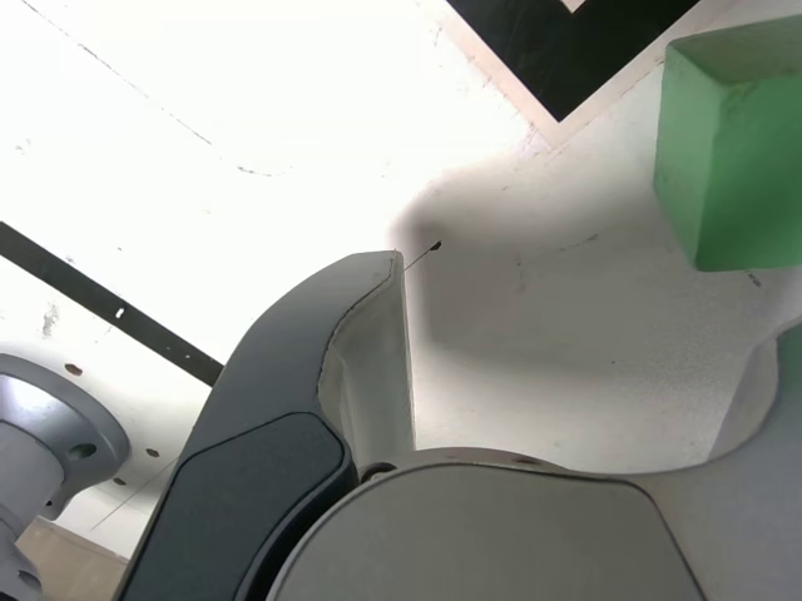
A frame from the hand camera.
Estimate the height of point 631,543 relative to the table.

about 4.3 inches

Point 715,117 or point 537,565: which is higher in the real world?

point 537,565

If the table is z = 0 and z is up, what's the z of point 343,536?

about 4.4 inches

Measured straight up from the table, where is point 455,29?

about 0.0 inches

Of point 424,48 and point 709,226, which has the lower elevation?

point 424,48

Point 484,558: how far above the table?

about 4.5 inches

